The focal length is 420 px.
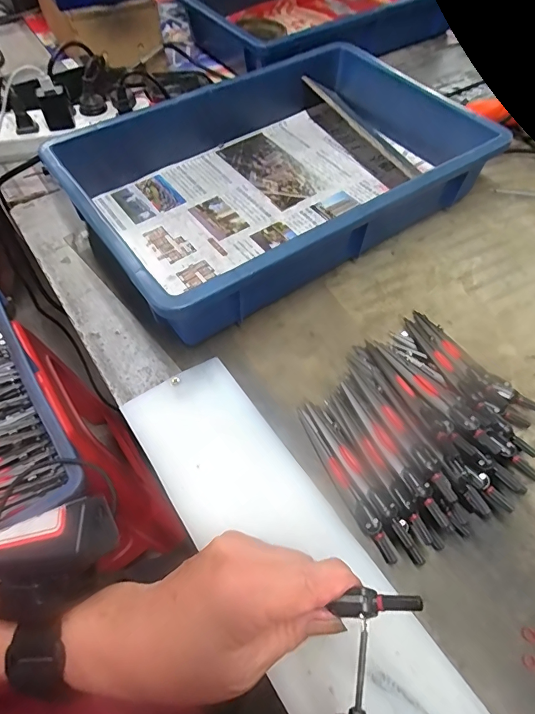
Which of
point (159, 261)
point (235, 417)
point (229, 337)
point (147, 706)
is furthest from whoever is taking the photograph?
point (159, 261)

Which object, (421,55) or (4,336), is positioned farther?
(421,55)

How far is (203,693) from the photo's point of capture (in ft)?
0.597

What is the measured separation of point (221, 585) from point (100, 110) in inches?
24.06

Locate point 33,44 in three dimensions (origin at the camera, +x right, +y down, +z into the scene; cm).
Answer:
(-44.5, -59.2, 80.4)

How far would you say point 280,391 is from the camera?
0.369 meters

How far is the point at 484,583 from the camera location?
0.948 ft

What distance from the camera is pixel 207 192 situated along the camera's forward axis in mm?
515

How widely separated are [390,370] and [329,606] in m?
0.200

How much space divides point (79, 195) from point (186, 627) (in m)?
0.373

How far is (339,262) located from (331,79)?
13.23 inches

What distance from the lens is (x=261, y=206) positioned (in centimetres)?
50.4

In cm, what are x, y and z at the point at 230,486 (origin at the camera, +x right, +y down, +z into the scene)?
(-2.8, 9.8, 32.1)

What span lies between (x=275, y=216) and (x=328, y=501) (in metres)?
0.322

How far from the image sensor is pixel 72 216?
490 mm

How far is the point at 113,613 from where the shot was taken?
0.204 m

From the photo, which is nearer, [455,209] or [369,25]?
[455,209]

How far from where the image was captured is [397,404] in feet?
1.071

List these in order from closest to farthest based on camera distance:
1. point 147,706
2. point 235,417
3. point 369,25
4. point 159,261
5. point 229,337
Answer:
point 147,706 < point 235,417 < point 229,337 < point 159,261 < point 369,25

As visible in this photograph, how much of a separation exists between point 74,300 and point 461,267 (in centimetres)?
40.9

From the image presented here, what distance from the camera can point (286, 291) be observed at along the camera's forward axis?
0.421m

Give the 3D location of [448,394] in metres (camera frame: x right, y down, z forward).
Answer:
(0.140, 0.029, 0.327)

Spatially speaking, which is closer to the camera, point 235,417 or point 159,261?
point 235,417
